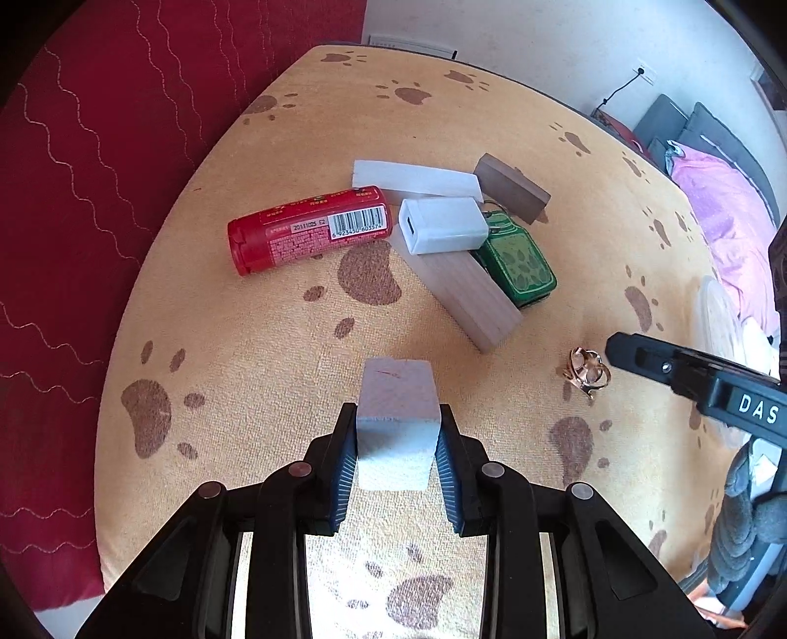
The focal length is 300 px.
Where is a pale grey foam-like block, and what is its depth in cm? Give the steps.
Pixel: (396, 421)
Edge pixels: (356, 423), (440, 423)
Size in the image = 440 - 356 = 84 px
True size ≈ 2.9 cm
Distance from the camera = focal length * true size / size in the image = 300 * 2.9 / 84 = 10.4 cm
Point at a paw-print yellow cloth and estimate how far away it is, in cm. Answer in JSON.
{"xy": [275, 355], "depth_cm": 15.0}
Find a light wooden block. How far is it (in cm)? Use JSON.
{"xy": [461, 290], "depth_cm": 16.2}
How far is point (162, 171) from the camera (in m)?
0.148
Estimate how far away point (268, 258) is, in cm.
14.7
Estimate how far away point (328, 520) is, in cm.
6.5
